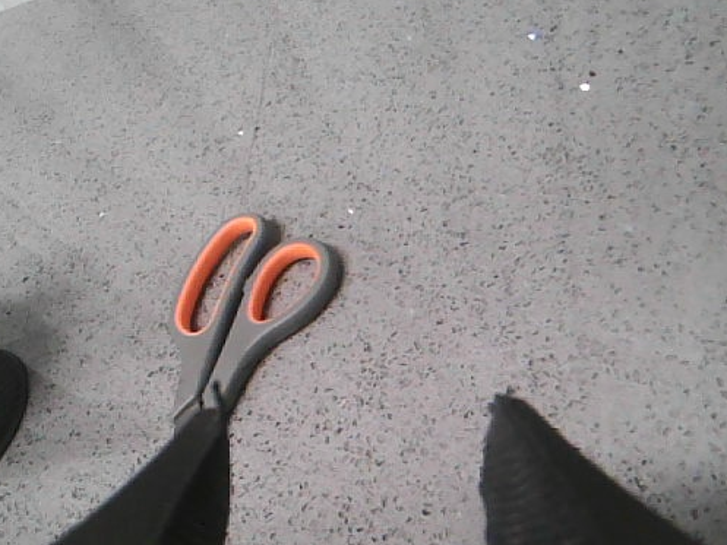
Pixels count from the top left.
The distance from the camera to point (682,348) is 24.4 cm.
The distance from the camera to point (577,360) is 25.6 cm.
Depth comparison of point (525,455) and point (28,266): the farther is point (28,266).
